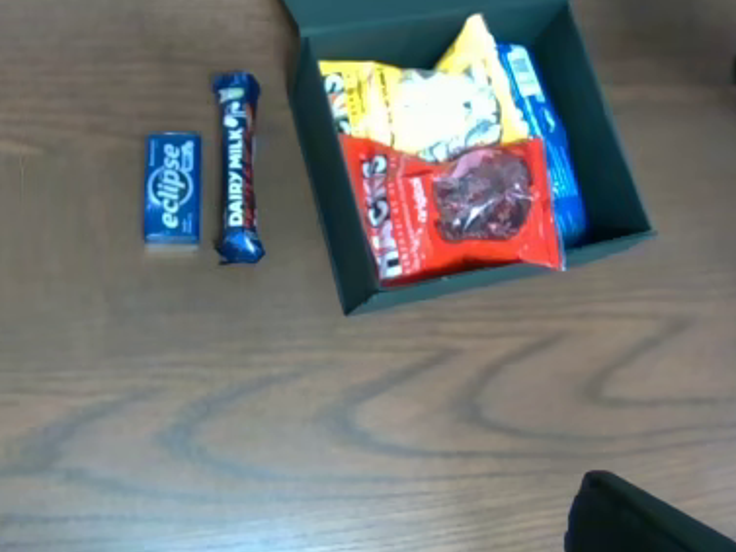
Tell me the distance from the viewpoint to pixel x=592, y=322. In centimetres, please.
51.2 centimeters
How far does the camera sit from pixel x=81, y=227 in centimetres?
43.1 centimeters
What's the camera depth reading for pixel x=303, y=196 in centimetres?
47.8 centimeters
Is the distance from the camera to pixel x=215, y=480 greater than the distance to pixel x=641, y=482?
No
If you stretched a string from pixel x=327, y=63 straight to pixel x=215, y=480, how long would it be in centimetres?
29.8 centimeters
For this image, is pixel x=22, y=53 less than 22 centimeters away from the camera?
No
